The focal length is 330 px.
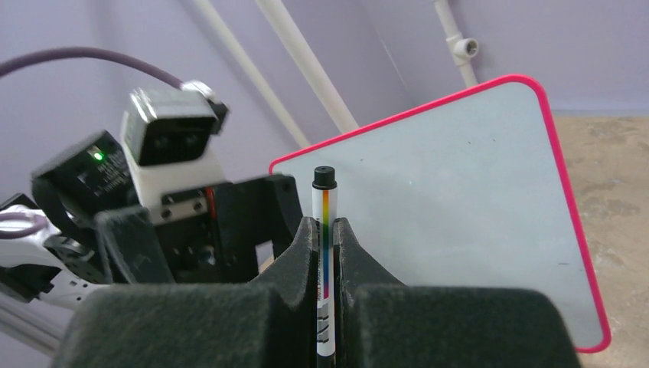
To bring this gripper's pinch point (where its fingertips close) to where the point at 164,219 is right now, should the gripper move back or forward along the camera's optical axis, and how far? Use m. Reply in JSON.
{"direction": "forward", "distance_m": 0.047}

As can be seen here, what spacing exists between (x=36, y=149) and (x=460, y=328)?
2.684 ft

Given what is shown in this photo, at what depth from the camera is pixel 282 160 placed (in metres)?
0.457

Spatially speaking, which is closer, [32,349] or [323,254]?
[323,254]

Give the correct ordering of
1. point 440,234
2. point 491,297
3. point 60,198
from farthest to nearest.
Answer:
point 440,234 > point 60,198 > point 491,297

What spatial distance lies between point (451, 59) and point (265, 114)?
17.97 inches

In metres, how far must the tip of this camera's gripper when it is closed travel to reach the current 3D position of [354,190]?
0.258

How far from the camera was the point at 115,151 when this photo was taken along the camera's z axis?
22.9cm

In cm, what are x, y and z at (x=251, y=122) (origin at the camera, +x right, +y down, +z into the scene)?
(-19.1, -16.0, 80.2)

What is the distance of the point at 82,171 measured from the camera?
0.704ft

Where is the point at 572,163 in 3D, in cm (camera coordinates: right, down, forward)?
(38.0, -3.9, 51.8)

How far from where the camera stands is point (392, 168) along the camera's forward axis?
14.25 inches

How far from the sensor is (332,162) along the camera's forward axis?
407 millimetres

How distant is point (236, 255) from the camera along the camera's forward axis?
0.221 meters

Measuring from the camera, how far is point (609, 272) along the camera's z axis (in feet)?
1.235

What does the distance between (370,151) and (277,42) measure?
55.1 cm

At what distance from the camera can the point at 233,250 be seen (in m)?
0.219

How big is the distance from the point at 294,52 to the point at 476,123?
0.231 metres

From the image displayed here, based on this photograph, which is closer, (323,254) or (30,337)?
(323,254)

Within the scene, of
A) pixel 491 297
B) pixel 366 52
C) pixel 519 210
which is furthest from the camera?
pixel 366 52

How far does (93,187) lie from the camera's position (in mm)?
219

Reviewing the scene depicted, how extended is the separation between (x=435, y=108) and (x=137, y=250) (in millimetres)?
265

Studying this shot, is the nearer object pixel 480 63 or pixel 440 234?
pixel 440 234

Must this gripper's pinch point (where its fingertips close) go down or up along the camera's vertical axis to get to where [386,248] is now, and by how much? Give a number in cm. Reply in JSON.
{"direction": "down", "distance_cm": 4.7}

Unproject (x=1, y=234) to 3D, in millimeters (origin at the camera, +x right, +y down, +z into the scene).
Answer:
(-366, 51, 365)

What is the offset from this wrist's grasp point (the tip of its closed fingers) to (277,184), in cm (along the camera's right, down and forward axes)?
(-3.5, -2.9, 8.3)

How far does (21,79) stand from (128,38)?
0.642 ft
